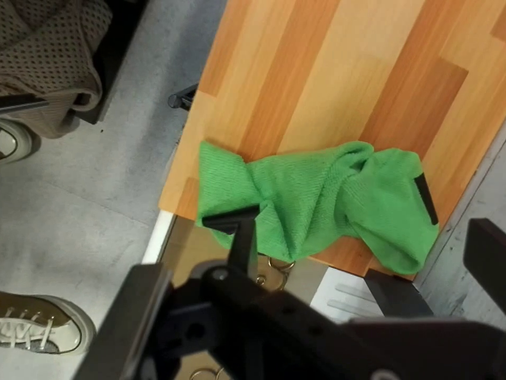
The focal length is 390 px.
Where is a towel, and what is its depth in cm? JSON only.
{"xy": [348, 190], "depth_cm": 30.7}
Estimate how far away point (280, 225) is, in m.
0.313
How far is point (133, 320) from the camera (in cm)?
9.3
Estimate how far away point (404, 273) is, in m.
0.339
